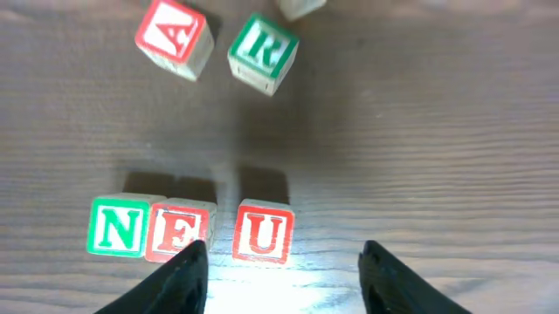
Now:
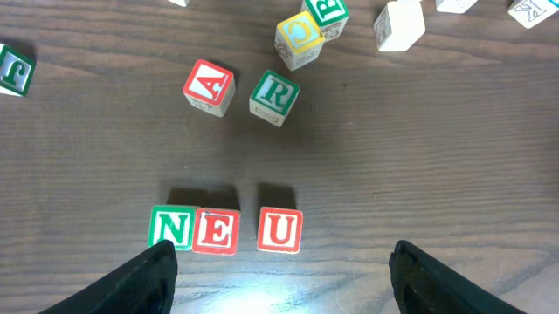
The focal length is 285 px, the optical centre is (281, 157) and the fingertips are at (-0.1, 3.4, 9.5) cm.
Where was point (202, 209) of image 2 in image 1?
[159, 204]
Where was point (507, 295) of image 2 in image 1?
out of view
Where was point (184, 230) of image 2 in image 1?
[135, 231]
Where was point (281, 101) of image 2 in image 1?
[271, 60]
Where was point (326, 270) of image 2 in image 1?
[324, 282]
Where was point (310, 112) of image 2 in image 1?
[313, 78]
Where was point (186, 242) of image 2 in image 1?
[137, 248]
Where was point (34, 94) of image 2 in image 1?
out of view
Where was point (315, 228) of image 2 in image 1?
[313, 229]
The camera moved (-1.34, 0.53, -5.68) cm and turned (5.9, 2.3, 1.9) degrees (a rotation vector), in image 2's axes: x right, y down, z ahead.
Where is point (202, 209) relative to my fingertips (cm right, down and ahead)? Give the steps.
Match in image 1: (159, 204)
Lens distortion: small
Corrected for the turn = (159, 204) rotated by (-5.9, -2.3, -1.9) degrees = (144, 240)
Parallax in x = 144 - 202 = -58 px
Pixels from centre = 144 - 281 = -137 px
Depth = (focal length * move right - pixels from centre * move ahead) / parallax = (285 * (-1.34) - (-137) * (-5.68)) / (-58) = (-381.9 - 778.16) / (-58) = -1160.06 / (-58) = 20.0 cm
Right of the camera = (x - centre x) * depth / focal length = (202 - 281) * 20.0 / 285 = -5.5 cm
Down from the camera = (y - centre y) * depth / focal length = (209 - 157) * 20.0 / 285 = 3.6 cm
From the fingertips = (right, down, depth) - fingertips = (-5.5, 3.6, 20.0) - (-0.1, 3.4, 9.5) = (-5.4, 0.2, 10.5) cm
Between the fingers? no
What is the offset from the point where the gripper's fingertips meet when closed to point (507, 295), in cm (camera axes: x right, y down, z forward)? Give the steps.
Match in image 1: out of view, so can't triangulate
Depth: about 24.0 cm
Right of the camera: about 19.4 cm
Down from the camera: about 11.8 cm
From the fingertips = (right, down, depth) - fingertips = (19.4, 11.8, 24.0) - (-0.1, 3.4, 9.5) = (19.5, 8.4, 14.5) cm
Between the fingers? no
